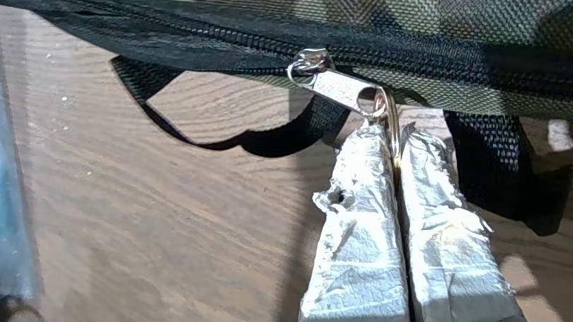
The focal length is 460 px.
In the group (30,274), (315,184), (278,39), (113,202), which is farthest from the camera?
(30,274)

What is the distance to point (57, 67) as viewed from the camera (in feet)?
1.45

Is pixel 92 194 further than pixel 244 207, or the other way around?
pixel 92 194

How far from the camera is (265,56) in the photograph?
136mm

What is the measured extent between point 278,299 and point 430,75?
11.45 inches

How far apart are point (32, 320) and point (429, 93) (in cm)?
57.9

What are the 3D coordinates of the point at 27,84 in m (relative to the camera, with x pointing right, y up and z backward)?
(-0.240, 0.071, -0.464)

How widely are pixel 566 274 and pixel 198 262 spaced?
28.7 centimetres

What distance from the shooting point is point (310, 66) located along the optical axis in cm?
12.7

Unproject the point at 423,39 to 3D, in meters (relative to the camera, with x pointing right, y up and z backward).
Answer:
(0.035, 0.031, -0.113)

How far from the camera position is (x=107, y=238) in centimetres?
45.7

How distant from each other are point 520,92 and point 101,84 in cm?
38.0

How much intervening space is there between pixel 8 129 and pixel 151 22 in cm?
40.3

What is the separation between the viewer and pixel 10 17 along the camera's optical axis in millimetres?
455

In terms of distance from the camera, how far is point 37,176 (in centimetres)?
48.8

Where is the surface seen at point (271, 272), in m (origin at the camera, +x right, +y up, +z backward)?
(-0.011, -0.089, -0.368)

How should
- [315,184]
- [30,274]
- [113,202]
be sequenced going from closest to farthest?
[315,184] < [113,202] < [30,274]

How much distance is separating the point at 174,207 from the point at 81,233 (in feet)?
0.42

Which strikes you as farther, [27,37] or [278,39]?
[27,37]

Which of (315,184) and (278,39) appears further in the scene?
(315,184)

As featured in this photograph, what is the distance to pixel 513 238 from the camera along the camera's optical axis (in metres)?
0.27

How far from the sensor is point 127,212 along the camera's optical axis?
17.15 inches

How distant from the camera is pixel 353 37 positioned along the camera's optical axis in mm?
121
